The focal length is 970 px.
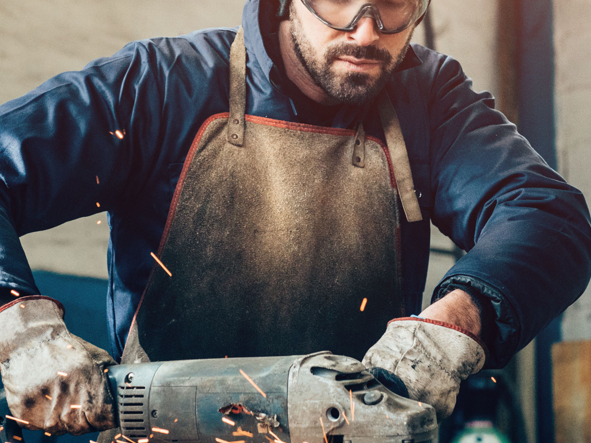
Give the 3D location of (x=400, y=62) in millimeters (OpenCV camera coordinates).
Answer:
(214, -325, 2002)

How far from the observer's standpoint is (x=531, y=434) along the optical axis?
19.4ft

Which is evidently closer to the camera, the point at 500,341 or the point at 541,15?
the point at 500,341

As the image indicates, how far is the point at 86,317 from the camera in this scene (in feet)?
12.9

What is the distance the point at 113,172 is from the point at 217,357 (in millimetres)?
415

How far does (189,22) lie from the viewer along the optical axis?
4.50 metres

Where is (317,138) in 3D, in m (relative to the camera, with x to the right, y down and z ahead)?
(0.05, -0.17, 2.01)

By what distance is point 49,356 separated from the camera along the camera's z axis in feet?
4.86

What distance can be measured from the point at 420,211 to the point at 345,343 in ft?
1.04

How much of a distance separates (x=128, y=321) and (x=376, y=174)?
1.95ft

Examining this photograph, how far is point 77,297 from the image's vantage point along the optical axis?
12.9 ft

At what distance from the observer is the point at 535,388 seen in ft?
19.8

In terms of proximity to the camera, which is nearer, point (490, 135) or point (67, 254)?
point (490, 135)

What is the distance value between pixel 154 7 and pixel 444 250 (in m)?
2.22

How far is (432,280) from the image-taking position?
5.44 m

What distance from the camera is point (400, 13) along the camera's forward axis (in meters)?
1.90

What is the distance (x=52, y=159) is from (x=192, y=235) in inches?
12.3

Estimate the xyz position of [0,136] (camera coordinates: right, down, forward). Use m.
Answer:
(-0.54, -0.16, 1.76)

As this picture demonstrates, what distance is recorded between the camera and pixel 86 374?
1490 mm

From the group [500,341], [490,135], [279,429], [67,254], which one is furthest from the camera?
[67,254]

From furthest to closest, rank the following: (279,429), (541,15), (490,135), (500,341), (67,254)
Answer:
1. (541,15)
2. (67,254)
3. (490,135)
4. (500,341)
5. (279,429)

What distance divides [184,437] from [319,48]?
0.83m

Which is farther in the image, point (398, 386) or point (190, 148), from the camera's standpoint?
point (190, 148)
